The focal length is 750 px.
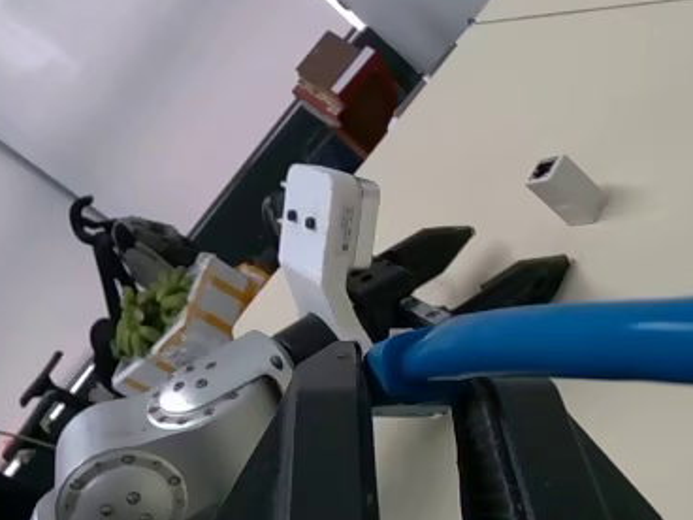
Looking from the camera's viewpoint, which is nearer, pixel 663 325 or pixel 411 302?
pixel 663 325

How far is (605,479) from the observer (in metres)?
0.069

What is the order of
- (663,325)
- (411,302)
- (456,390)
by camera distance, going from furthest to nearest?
1. (411,302)
2. (456,390)
3. (663,325)

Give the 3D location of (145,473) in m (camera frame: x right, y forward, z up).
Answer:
(-0.084, 0.305, -0.089)

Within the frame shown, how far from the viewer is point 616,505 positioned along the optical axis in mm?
67

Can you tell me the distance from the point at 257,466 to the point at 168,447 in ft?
0.818

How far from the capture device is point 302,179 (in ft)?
1.112

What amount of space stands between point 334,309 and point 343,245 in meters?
0.029

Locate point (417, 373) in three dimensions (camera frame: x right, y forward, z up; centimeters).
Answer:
(0.8, 8.4, -1.3)

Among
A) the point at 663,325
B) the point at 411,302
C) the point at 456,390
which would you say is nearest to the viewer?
the point at 663,325

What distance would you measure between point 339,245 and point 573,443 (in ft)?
0.848

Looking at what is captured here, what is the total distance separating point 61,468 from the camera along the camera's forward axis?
0.315 metres

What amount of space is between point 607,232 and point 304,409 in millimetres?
319

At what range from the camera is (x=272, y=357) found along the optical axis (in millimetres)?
332

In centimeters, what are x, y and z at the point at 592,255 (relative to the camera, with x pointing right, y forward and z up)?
(11.9, 36.4, 0.2)

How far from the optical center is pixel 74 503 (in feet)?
0.992

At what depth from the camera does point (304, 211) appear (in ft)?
1.066

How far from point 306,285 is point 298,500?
10.89 inches

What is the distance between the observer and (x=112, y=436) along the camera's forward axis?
310 millimetres

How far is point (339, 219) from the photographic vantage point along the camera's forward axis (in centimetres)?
32.1

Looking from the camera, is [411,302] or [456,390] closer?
[456,390]

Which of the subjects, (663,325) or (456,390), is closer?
(663,325)

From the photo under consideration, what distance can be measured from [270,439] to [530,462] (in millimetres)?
26
